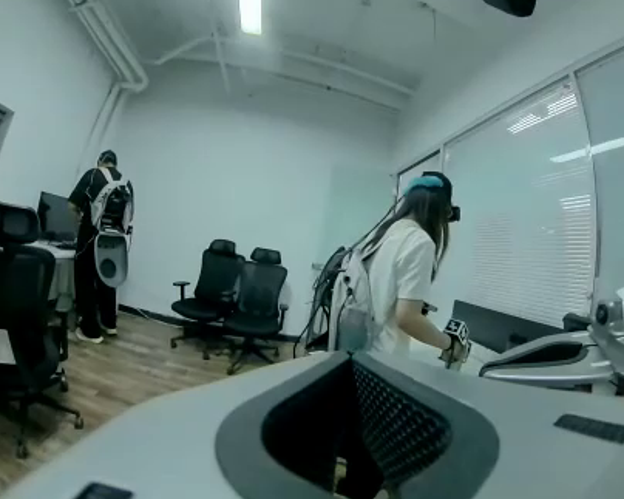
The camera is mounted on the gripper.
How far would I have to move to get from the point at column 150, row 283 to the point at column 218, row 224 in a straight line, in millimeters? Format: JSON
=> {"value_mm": 1134}
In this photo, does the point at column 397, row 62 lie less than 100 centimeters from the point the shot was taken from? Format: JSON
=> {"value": false}
